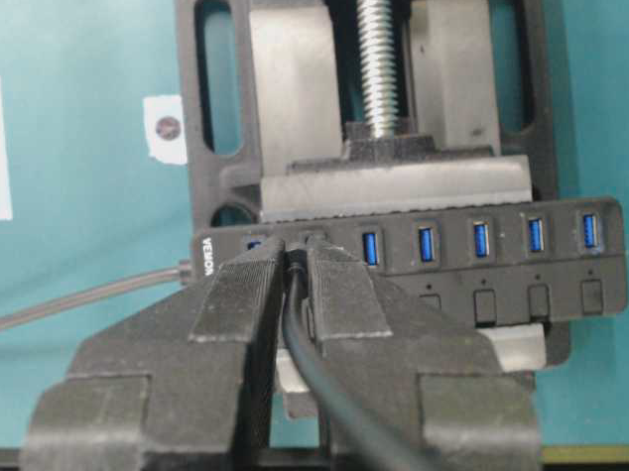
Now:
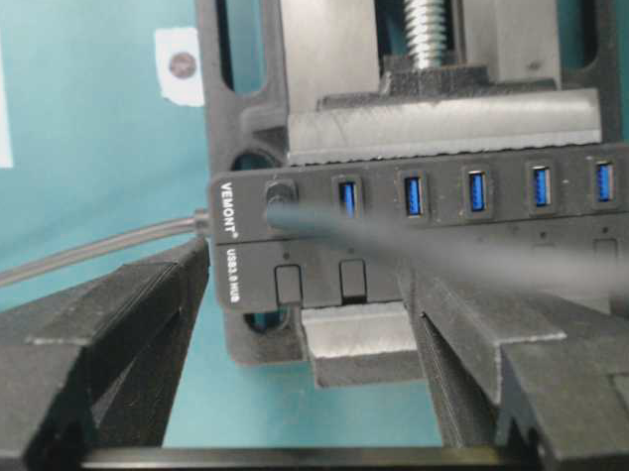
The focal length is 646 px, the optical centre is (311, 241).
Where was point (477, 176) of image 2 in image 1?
[426, 231]
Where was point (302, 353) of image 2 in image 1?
[275, 388]
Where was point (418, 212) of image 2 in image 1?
[375, 263]
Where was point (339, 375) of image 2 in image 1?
[307, 407]
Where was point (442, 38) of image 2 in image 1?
[395, 110]
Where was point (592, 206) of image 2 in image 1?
[526, 256]
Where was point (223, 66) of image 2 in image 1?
[205, 130]
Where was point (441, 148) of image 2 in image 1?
[394, 207]
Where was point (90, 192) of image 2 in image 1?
[83, 242]
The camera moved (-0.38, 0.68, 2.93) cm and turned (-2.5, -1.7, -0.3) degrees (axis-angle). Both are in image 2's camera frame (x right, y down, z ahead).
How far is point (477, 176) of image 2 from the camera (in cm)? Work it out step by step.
Same point in image 1: (426, 231)
Lens distortion: small
Without the rotation = (426, 231) rotated by (2.5, 1.7, 0.3) degrees = (446, 203)
Shift in x = 446 - 477 = -31 px
Pixels from centre = 446 - 311 = 135 px
Depth = (focal length · move right - pixels from centre · move ahead) / shift = (646 · (-0.38) - 135 · 2.93) / (-31) = (-245.48 - 395.55) / (-31) = -641.03 / (-31) = 20.7 cm
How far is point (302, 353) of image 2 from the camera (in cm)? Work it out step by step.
Same point in image 1: (275, 388)
Lens distortion: small
Without the rotation = (275, 388) rotated by (2.5, 1.7, 0.3) degrees = (294, 358)
Shift in x = 294 - 302 = -8 px, too small to triangulate
Depth by eye ≈ 25.1 cm
